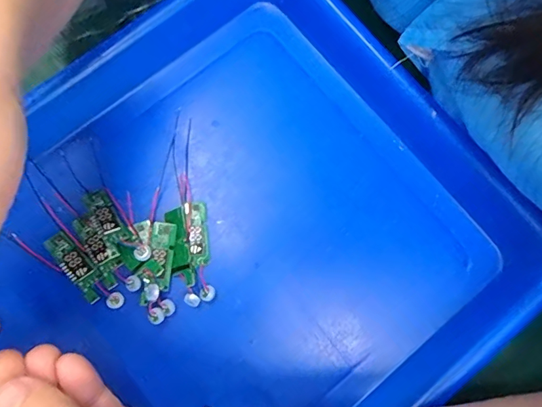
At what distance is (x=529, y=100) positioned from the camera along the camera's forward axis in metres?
0.17

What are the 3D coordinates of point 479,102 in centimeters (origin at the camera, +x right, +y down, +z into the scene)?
(9.3, -4.5, 19.6)

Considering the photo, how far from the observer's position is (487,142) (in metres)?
0.21

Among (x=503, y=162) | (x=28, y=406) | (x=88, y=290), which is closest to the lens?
(x=28, y=406)

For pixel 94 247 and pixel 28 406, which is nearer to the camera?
pixel 28 406

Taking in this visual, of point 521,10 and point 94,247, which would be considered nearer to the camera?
point 521,10

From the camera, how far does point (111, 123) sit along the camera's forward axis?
25.9cm

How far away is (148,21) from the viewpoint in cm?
24.7

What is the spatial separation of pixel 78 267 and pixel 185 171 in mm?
74

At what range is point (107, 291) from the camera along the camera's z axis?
23.4cm

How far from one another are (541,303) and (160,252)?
0.19 metres

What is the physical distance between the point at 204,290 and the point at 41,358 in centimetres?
8.3

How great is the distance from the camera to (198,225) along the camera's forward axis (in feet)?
0.79

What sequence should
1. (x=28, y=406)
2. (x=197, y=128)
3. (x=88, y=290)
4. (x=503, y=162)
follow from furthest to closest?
(x=197, y=128) → (x=88, y=290) → (x=503, y=162) → (x=28, y=406)

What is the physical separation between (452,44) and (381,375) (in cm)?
16.4

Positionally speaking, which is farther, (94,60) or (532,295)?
(94,60)

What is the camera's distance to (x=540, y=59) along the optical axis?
0.16m

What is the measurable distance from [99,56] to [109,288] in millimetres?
123

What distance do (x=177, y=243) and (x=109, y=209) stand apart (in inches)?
1.58

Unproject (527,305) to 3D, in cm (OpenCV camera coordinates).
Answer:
(12.4, 4.9, 21.4)

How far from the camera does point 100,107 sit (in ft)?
0.85

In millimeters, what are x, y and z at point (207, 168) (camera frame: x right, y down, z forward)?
(-35, -19, 251)

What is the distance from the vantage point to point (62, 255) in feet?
0.78
